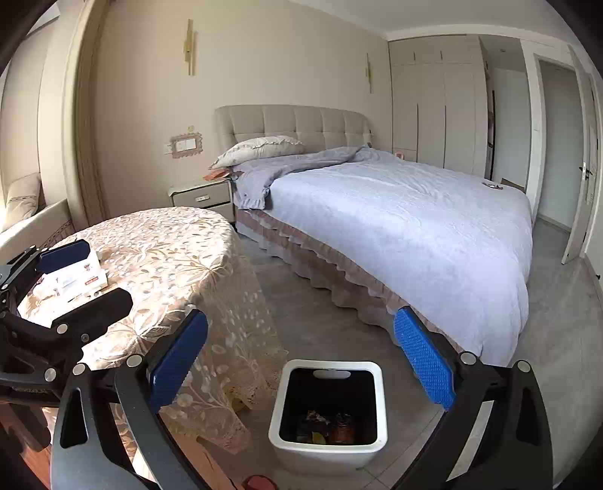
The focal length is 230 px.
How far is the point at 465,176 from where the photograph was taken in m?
1.441

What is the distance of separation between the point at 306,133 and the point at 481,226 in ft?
6.475

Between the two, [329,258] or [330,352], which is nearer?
[330,352]

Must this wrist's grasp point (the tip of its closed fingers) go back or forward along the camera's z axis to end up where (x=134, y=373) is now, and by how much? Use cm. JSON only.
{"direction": "back", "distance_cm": 7.4}

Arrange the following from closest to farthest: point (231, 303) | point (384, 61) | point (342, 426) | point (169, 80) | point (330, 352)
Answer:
point (231, 303) < point (342, 426) < point (330, 352) < point (169, 80) < point (384, 61)

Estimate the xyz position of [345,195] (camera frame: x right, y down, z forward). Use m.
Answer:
(0.174, -0.202, 0.875)

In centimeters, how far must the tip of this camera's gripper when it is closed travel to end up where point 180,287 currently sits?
23.0

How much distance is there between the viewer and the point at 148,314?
231 mm

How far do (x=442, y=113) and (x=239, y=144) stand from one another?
2.668m

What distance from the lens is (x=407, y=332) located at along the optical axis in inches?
3.71

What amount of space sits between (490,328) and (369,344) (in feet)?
1.621

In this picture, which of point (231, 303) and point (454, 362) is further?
point (231, 303)

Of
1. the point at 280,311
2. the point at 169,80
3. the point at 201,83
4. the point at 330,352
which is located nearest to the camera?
the point at 330,352

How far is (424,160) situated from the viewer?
2781mm

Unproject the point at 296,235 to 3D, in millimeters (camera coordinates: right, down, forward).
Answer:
(-24, -58, 1109)

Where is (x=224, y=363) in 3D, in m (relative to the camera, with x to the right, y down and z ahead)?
(-0.118, 0.179, 0.315)

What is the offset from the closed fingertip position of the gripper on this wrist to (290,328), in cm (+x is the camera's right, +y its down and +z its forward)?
(-4.4, 29.9, 80.3)

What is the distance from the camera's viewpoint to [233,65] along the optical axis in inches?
61.13

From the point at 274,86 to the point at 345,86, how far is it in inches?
39.09

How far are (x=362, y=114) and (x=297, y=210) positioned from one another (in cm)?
233.3

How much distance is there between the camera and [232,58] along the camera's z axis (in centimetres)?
151.4

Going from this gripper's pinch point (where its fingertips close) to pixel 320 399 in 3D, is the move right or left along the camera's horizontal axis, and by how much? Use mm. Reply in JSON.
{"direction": "right", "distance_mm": 51}

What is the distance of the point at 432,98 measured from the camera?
229.8 centimetres

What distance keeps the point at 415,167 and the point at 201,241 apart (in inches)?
68.59

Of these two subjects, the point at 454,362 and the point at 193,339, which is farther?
the point at 193,339

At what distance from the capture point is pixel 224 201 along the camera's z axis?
1684 mm

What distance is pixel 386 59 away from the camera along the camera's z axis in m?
2.461
